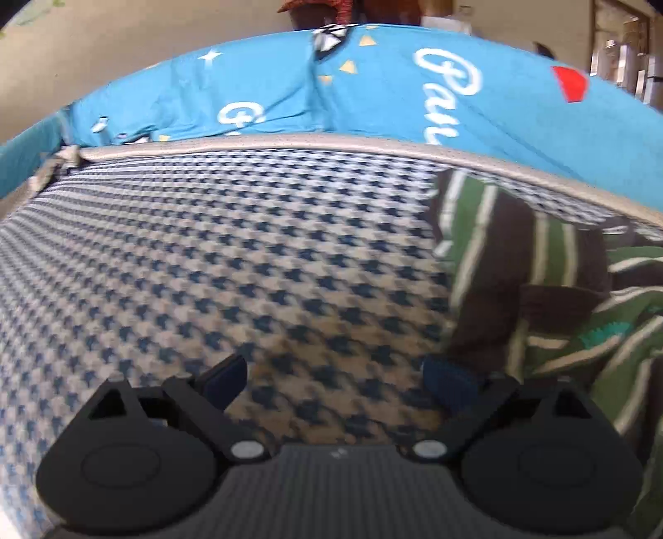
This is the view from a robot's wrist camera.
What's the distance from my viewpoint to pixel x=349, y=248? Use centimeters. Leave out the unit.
23.0
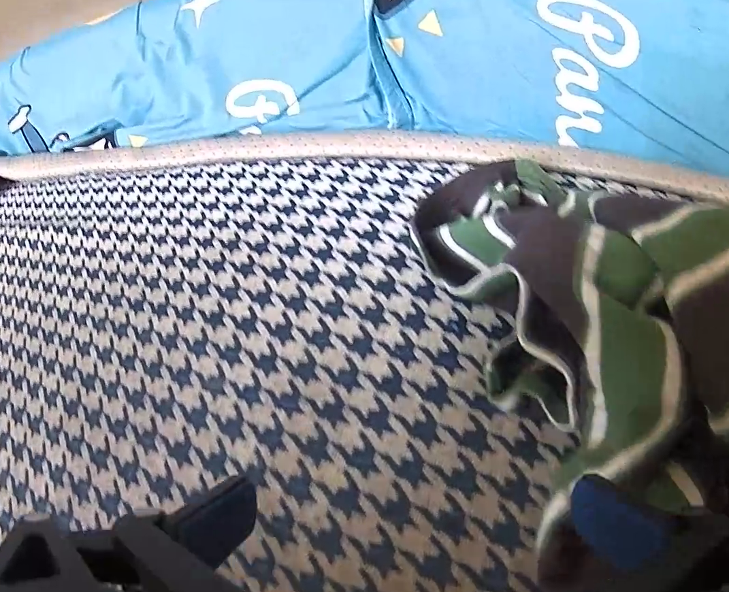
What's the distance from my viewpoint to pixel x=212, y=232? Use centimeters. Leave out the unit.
37.6
